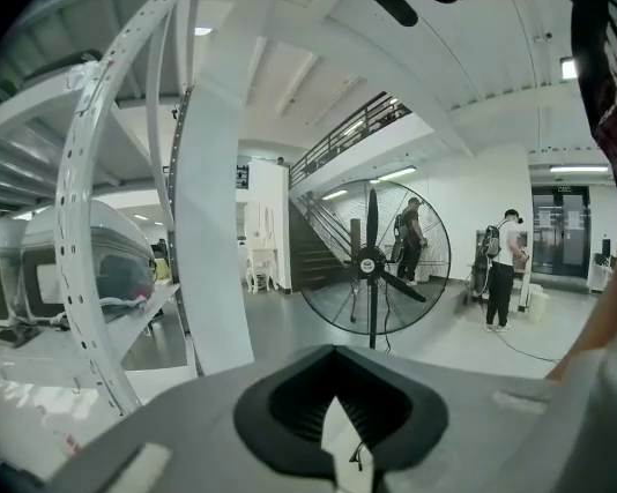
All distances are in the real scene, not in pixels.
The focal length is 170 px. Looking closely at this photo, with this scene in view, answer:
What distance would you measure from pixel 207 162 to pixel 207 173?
44mm

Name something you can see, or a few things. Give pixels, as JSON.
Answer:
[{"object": "ceiling lamp", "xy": [567, 69]}]

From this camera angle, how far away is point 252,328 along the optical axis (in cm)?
177.4

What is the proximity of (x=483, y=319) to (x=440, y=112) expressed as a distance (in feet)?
9.016

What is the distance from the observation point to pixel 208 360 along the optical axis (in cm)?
57.0

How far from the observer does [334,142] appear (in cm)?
372.2

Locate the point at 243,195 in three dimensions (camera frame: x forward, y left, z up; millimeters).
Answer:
(5038, 1939, 1505)

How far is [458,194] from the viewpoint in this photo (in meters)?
2.363

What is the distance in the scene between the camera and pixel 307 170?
470.1cm

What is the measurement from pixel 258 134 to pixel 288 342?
5.896m

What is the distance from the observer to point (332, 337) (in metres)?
1.561

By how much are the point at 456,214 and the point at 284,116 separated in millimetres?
5881

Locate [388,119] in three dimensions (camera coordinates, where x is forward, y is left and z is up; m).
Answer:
(2.541, -1.345, 2.298)

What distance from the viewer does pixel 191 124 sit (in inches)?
20.68

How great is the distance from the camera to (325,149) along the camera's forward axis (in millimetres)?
4223

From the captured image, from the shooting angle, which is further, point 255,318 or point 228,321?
point 255,318

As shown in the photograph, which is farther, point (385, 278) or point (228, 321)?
point (385, 278)

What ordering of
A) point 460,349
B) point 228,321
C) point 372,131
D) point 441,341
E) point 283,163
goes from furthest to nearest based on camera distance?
point 283,163, point 372,131, point 441,341, point 460,349, point 228,321
